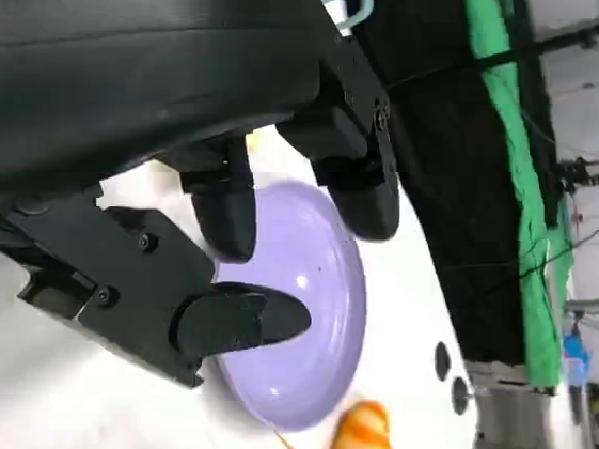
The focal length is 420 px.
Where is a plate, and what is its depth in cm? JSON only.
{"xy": [316, 303], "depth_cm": 38.6}
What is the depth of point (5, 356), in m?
0.191
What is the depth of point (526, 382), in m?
0.915
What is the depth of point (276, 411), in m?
0.313
